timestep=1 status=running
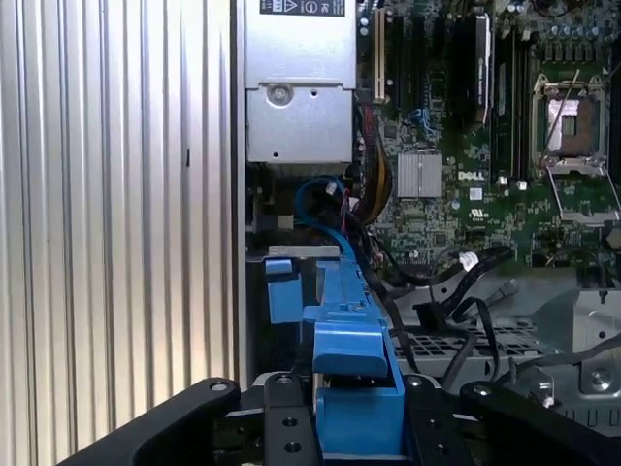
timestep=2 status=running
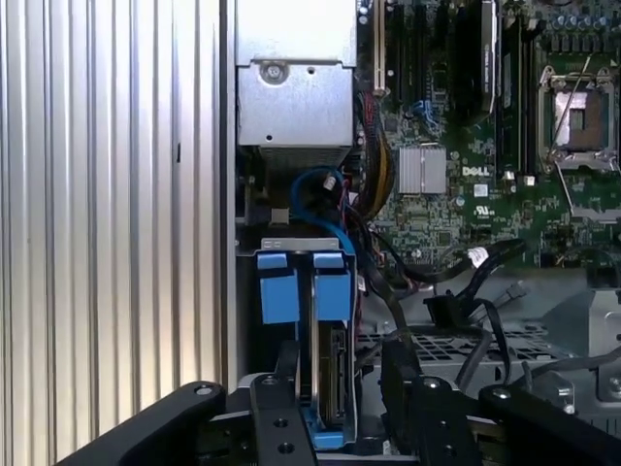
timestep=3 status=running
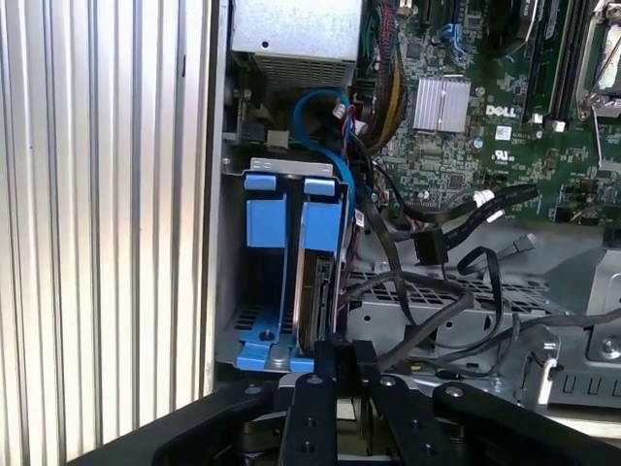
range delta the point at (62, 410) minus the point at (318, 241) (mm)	194
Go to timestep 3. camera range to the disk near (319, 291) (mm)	222
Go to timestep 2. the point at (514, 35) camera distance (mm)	339
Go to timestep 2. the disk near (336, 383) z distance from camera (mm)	226
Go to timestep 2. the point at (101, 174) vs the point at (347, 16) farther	point at (101, 174)
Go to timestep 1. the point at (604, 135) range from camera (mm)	382
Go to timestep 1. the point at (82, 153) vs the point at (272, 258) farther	point at (82, 153)
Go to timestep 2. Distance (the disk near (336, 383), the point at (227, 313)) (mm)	78
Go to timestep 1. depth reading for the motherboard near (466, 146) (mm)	376
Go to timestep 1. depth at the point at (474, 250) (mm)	383
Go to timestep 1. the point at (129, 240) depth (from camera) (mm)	390
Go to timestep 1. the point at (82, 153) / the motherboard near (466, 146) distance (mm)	384
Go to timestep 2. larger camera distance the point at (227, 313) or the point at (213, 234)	point at (213, 234)
